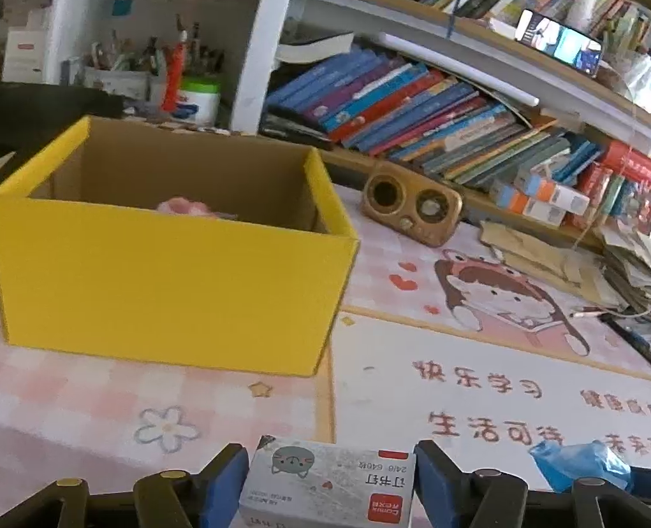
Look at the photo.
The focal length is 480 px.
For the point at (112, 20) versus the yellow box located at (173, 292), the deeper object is the point at (112, 20).
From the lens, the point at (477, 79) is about 75 cm away.
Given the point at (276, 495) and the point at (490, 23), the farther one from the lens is the point at (490, 23).
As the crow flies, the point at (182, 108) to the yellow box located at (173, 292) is 59 cm.
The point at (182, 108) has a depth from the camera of 78 cm.
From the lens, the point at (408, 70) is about 77 cm away.
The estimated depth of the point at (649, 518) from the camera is 6 cm.
